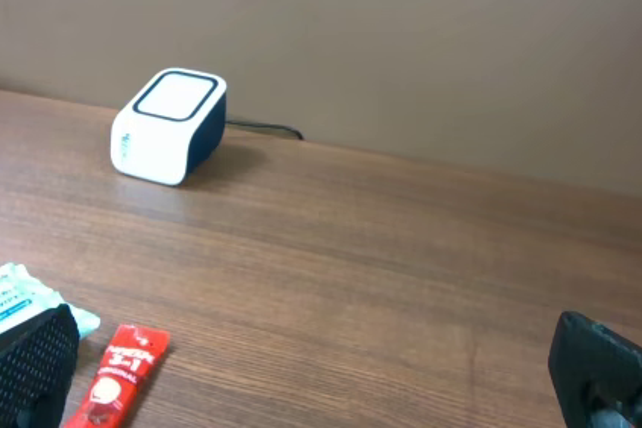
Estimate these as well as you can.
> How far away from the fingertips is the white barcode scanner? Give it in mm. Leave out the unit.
430
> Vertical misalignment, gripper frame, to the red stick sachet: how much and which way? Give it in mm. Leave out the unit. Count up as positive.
-166
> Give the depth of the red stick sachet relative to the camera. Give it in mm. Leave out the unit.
307
